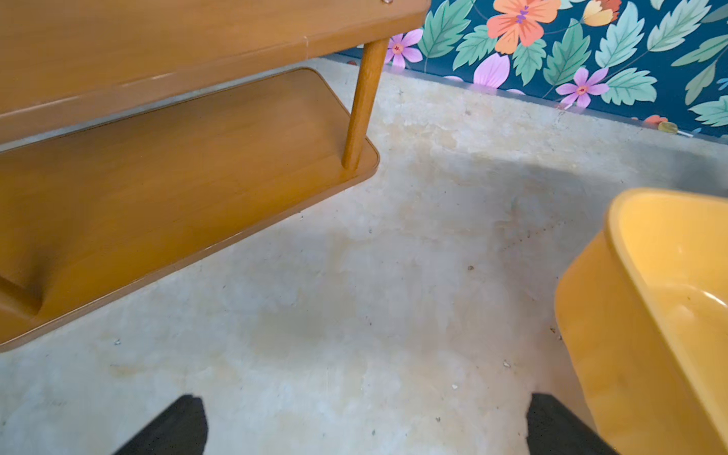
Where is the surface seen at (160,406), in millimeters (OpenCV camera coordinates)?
(-120, 99, 212)

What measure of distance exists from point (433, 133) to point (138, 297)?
0.949 ft

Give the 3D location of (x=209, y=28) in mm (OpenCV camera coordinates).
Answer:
(-70, -85, 155)

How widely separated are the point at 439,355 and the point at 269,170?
0.638 feet

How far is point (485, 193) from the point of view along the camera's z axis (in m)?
0.328

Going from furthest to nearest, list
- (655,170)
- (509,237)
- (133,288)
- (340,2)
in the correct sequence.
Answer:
(655,170), (509,237), (133,288), (340,2)

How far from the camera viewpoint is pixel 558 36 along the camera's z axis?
0.373m

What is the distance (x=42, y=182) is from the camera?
262 millimetres

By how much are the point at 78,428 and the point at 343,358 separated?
15.1cm

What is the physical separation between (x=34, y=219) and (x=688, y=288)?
1.489 feet

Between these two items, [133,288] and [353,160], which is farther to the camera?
[353,160]

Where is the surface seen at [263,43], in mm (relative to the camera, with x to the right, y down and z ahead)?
(-46, -79, 157)

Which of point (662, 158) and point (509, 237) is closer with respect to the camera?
point (509, 237)

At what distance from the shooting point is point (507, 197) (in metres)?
0.329

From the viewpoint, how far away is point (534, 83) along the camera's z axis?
41.6 cm

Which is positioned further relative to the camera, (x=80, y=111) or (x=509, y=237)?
(x=509, y=237)

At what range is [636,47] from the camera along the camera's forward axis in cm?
37.5

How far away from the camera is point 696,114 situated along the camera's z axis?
1.424 ft

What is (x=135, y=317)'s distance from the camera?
233 millimetres

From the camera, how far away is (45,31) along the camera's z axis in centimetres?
14.0

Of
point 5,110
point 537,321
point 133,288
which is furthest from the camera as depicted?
point 537,321

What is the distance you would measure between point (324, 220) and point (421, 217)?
3.34 inches

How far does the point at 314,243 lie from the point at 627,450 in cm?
21.9
